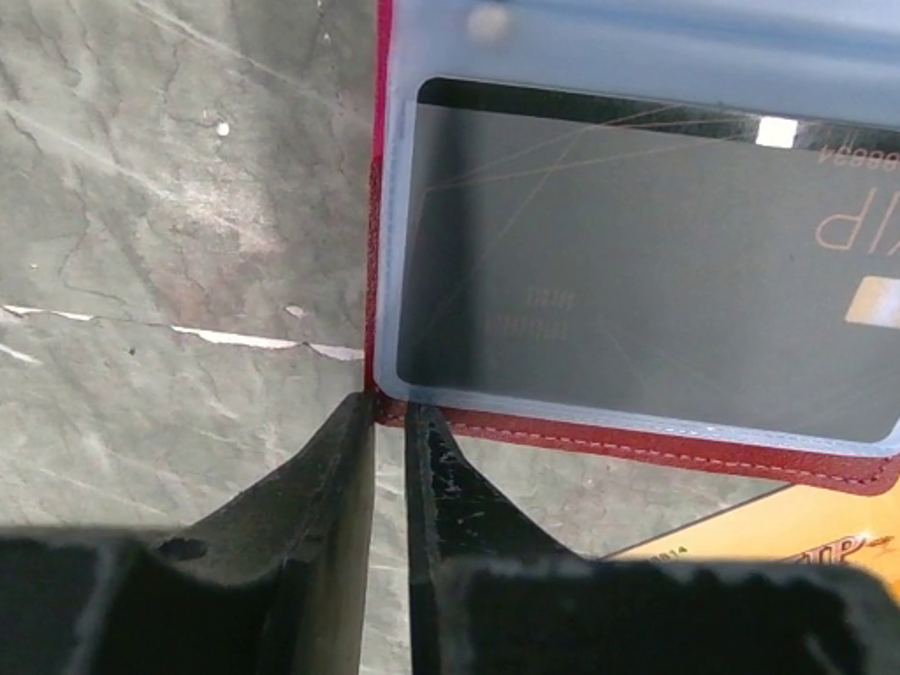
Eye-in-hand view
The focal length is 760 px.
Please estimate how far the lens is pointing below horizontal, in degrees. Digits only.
52

